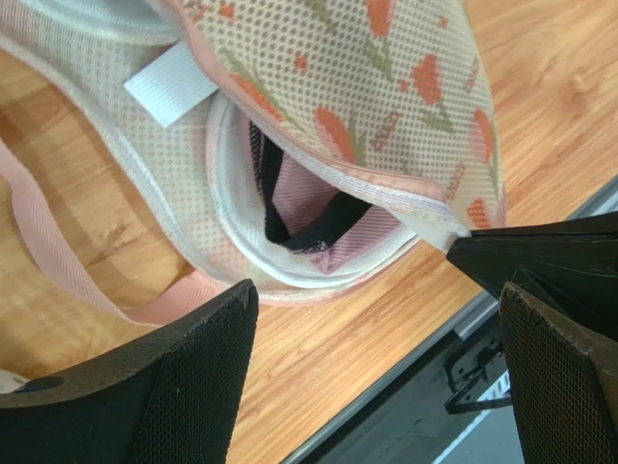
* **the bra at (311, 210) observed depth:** 0.259 meters
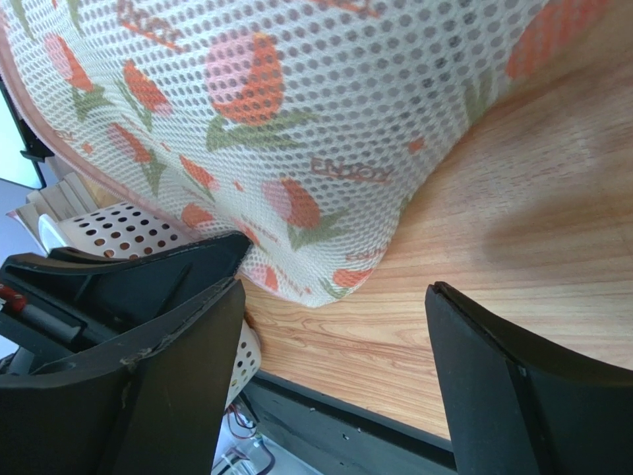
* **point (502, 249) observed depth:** 0.140 meters
